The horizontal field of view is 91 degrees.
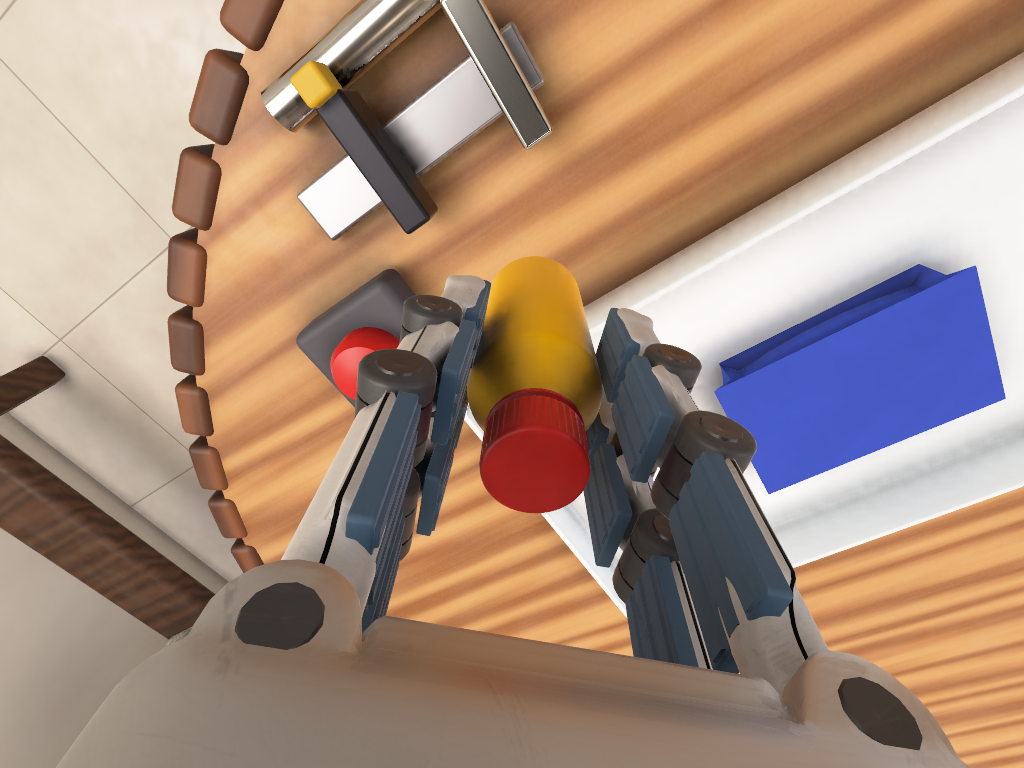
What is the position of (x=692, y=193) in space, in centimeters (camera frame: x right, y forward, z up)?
(12.5, 34.5, 13.1)

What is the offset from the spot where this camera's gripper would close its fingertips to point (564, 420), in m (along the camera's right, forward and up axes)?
(0.005, -0.034, -0.006)

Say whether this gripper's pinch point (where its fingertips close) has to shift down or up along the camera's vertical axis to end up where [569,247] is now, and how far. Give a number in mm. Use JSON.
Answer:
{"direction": "up", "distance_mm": 102}

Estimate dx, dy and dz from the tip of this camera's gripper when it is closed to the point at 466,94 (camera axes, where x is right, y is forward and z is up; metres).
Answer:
(-0.035, 0.161, 0.181)

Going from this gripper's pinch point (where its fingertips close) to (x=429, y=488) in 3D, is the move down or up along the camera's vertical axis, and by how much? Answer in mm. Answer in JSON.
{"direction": "down", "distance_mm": 22}

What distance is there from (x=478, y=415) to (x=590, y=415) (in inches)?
1.25

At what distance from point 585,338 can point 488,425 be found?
4.6 cm

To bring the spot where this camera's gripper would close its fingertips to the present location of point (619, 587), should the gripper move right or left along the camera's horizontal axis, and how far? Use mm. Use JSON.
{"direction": "right", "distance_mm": 19}

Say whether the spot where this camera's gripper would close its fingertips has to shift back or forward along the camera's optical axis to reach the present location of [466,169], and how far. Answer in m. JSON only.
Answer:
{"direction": "forward", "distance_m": 0.194}

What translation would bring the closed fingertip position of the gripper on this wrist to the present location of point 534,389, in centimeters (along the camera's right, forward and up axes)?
(-0.1, -2.5, 0.1)

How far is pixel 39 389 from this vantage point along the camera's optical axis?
1.231 meters

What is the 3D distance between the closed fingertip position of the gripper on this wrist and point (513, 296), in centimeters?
3.7

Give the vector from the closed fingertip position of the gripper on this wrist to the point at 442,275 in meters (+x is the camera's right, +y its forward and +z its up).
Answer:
(-0.059, 0.231, 0.084)

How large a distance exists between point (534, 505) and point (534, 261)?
4.43 inches

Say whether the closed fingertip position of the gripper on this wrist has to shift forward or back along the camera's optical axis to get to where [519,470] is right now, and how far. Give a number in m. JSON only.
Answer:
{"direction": "back", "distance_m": 0.034}

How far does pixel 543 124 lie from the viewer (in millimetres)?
285

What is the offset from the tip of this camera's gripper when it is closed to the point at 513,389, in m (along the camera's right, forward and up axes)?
(-0.006, -0.019, 0.000)

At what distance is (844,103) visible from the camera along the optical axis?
12.44 inches

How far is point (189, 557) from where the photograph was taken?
1607 millimetres

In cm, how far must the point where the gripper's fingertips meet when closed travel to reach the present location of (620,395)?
2.9
